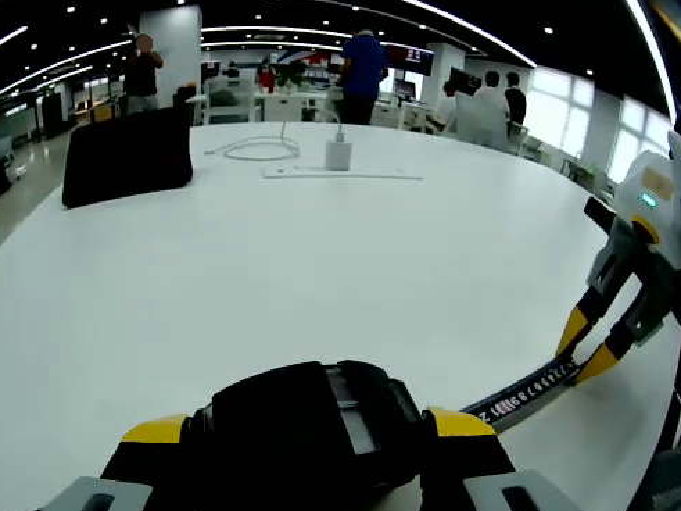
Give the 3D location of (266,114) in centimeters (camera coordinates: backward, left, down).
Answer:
(-275.3, 74.0, -147.4)

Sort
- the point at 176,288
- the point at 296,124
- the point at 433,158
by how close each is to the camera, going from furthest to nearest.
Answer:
the point at 296,124
the point at 433,158
the point at 176,288

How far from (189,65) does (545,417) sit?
5634 millimetres

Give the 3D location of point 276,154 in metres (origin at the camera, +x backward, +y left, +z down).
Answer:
(-0.559, 0.126, -0.203)

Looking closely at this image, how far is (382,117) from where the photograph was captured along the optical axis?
10.261 feet

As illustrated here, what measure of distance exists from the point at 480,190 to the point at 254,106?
2609 millimetres

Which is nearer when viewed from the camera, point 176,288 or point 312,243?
point 176,288

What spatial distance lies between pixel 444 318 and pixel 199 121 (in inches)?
123.08

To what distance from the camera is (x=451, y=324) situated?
221 millimetres

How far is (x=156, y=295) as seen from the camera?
205mm

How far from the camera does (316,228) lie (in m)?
0.32

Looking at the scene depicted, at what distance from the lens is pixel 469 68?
5.26m

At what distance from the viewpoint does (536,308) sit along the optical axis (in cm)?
25.0

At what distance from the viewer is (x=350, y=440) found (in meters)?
0.07

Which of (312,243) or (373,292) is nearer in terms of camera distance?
(373,292)

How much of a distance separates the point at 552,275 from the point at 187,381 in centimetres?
40.6

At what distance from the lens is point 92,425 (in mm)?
105
